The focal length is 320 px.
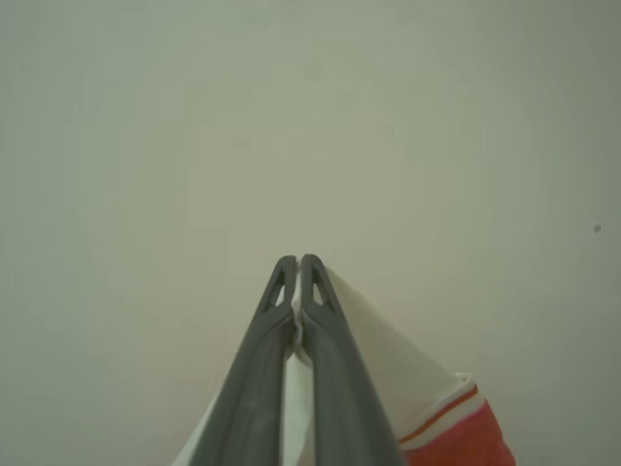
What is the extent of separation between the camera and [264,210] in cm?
36.5

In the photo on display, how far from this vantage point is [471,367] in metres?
0.288

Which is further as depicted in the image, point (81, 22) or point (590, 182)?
point (81, 22)

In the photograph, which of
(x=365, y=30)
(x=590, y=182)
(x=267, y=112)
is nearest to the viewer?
(x=590, y=182)

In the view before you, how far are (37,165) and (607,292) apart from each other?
602mm

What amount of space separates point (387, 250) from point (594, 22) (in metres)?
0.250

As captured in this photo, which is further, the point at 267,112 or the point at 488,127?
the point at 267,112

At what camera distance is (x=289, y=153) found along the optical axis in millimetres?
345

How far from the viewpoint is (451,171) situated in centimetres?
29.1

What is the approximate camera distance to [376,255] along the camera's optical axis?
1.020 feet

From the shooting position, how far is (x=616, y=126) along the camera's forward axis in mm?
255

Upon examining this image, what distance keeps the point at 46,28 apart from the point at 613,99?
1.902 feet

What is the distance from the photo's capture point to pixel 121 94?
37.0cm

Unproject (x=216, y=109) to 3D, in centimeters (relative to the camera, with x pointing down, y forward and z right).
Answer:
(-13.9, 36.7, -10.6)

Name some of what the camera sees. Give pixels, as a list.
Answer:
- garment [389,362]

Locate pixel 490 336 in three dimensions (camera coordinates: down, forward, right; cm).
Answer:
(9.6, 28.4, 16.6)

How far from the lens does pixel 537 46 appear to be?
268mm

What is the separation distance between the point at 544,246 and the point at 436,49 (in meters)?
0.198
